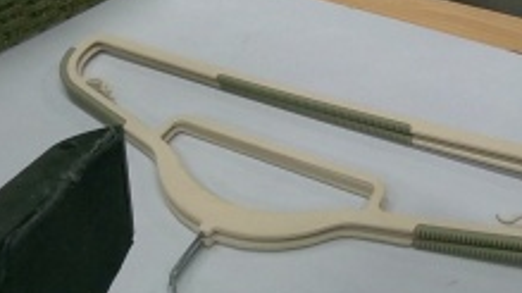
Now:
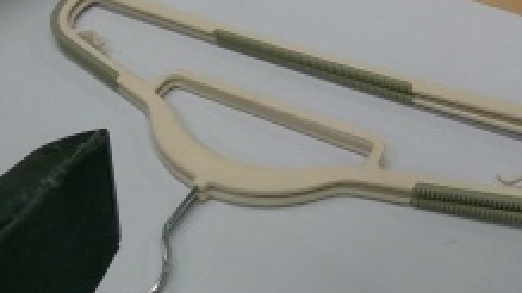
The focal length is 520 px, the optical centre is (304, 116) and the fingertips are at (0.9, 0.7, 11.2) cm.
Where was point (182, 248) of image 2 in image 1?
out of view
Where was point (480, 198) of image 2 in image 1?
[480, 239]
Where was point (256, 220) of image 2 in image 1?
[261, 264]
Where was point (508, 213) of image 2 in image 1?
[508, 252]
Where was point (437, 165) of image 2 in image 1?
[437, 206]
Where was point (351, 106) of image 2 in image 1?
[352, 148]
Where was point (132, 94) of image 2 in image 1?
[138, 140]
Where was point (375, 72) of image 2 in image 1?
[375, 114]
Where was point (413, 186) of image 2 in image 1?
[414, 228]
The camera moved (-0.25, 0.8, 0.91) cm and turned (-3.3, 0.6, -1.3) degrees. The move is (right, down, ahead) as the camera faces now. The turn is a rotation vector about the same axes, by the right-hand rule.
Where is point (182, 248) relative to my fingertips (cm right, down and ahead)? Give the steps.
Same point in image 1: out of view, so can't triangulate
Depth by eye ≈ 25.2 cm
Right of the camera = (x − centre x) × depth ÷ focal length = (182 − 304) × 25.2 ÷ 520 = -5.9 cm
Down from the camera = (y − centre y) × depth ÷ focal length = (248 − 116) × 25.2 ÷ 520 = 6.4 cm
From the fingertips = (right, down, depth) − fingertips = (-5.9, 6.4, 25.2) − (0.9, 0.7, 11.2) = (-6.8, 5.7, 14.0) cm
Between the fingers? no
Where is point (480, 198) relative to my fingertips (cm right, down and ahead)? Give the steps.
Same point in image 1: (480, 239)
Lens distortion: small
With the camera's turn undone = (480, 239) rotated by (3.3, -0.6, 1.3) degrees = (469, 211)
Disparity in y = 211 − 198 = 13 px
Pixels from centre = 211 − 116 = 95 px
Depth = (focal length × move down − pixels from centre × move ahead) ÷ disparity = (520 × 0.8 − 95 × 0.91) ÷ 13 = (416 − 86.45) ÷ 13 = 329.55 ÷ 13 = 25.4 cm
Right of the camera = (x − centre x) × depth ÷ focal length = (480 − 304) × 25.4 ÷ 520 = 8.6 cm
Down from the camera = (y − centre y) × depth ÷ focal length = (198 − 116) × 25.4 ÷ 520 = 4.0 cm
From the fingertips = (right, down, depth) − fingertips = (8.6, 4.0, 25.4) − (0.9, 0.7, 11.2) = (7.7, 3.3, 14.2) cm
Between the fingers? no
